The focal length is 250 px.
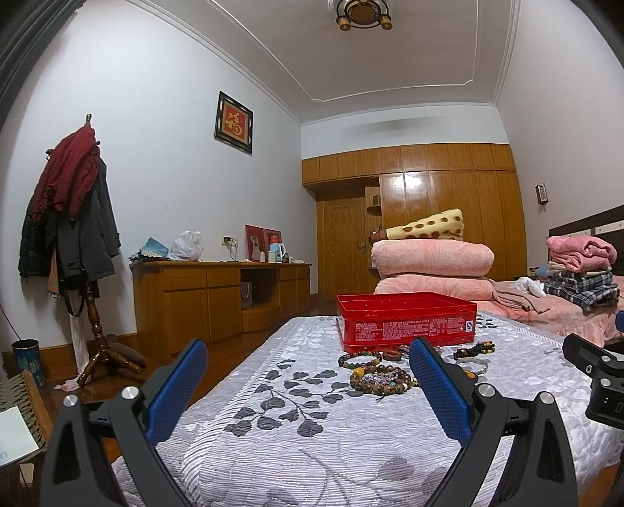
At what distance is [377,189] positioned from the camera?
382.1 centimetres

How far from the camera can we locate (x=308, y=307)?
3.483 meters

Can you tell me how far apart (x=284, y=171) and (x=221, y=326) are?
8.577 ft

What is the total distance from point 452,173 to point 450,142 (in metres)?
0.580

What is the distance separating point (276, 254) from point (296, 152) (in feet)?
7.355

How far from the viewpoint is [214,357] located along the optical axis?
1.480 m

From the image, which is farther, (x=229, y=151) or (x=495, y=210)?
(x=495, y=210)

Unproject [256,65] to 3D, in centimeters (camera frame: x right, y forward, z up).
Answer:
(-72.4, 260.2, 254.6)

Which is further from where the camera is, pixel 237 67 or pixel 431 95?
pixel 431 95

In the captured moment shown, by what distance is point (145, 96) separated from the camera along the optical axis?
148.4 cm

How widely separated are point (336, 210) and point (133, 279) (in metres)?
3.505

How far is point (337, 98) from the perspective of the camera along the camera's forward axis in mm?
3482

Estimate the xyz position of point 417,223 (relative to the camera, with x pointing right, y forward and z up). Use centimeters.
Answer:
(56.7, 126.2, 16.9)

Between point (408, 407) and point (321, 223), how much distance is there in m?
4.375

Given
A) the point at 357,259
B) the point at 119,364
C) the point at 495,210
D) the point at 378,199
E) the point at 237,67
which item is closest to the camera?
the point at 119,364

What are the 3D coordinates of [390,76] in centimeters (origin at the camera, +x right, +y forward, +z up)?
(114.2, 282.6, 259.5)

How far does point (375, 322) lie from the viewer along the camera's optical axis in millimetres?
370

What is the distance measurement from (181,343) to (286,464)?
1.632 metres

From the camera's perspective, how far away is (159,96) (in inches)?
64.01

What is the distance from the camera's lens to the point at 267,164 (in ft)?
10.690

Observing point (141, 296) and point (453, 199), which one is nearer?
point (141, 296)

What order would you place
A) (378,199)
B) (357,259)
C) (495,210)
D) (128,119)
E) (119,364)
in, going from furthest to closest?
1. (357,259)
2. (378,199)
3. (495,210)
4. (128,119)
5. (119,364)

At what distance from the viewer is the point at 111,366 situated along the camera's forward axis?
1.036m
